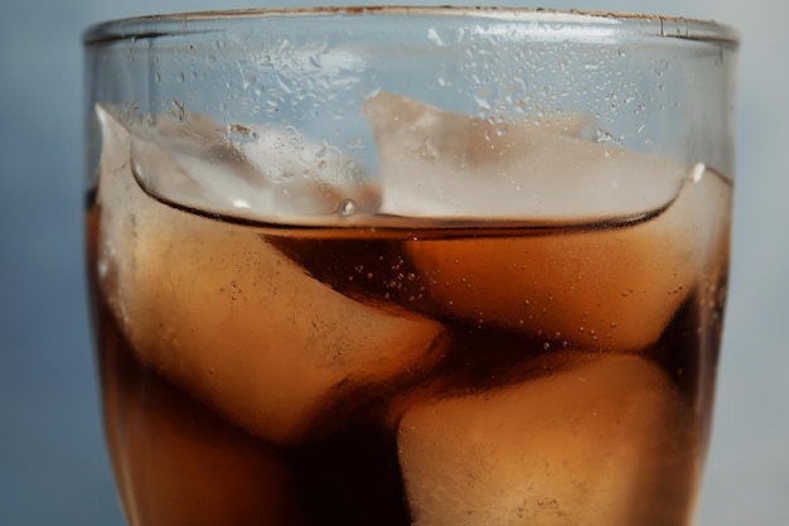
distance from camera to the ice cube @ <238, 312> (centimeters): 22.1
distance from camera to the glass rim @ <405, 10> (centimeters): 21.6
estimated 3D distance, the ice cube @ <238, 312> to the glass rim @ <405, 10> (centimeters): 3.9
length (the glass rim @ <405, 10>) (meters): 0.075
